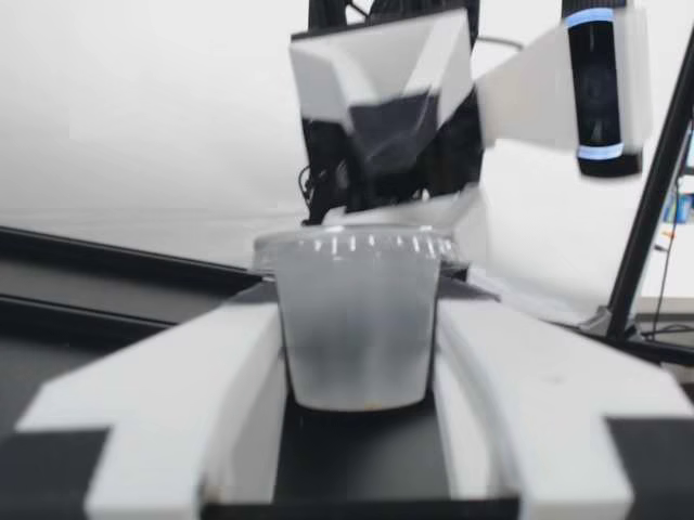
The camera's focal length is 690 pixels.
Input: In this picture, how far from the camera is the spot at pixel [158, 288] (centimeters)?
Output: approx. 68 cm
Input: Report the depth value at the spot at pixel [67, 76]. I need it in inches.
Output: approx. 30 in
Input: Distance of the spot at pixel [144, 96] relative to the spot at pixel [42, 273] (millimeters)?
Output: approx. 244 mm
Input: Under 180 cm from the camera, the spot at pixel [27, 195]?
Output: yes
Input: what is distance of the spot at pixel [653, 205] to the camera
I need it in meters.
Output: approx. 0.72 m
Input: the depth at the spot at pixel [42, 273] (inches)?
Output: approx. 26 in
